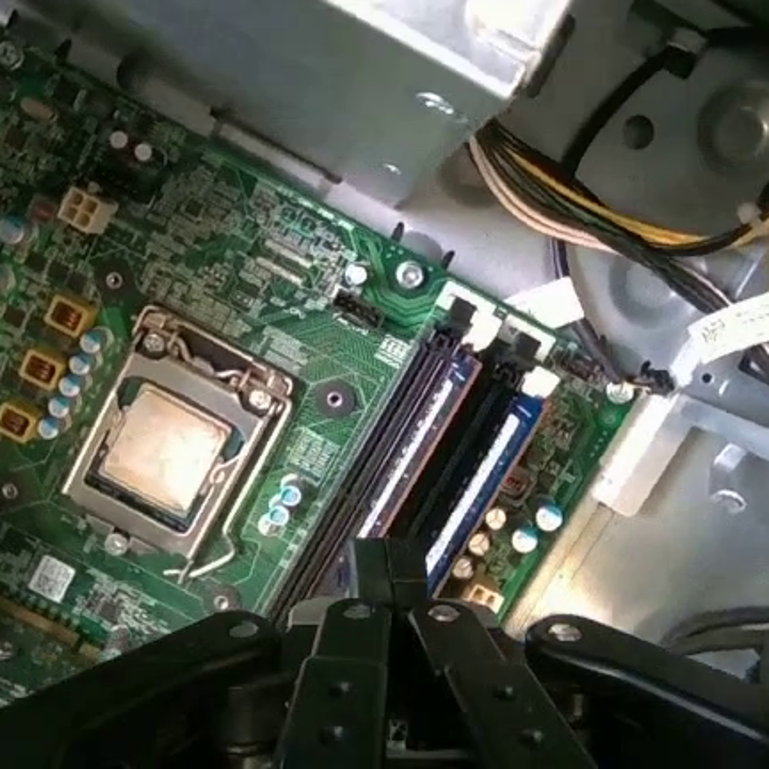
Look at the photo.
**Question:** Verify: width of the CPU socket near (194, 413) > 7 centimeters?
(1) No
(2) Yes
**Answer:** (1) No

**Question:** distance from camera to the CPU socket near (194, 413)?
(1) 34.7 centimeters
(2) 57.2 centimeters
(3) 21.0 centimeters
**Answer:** (3) 21.0 centimeters

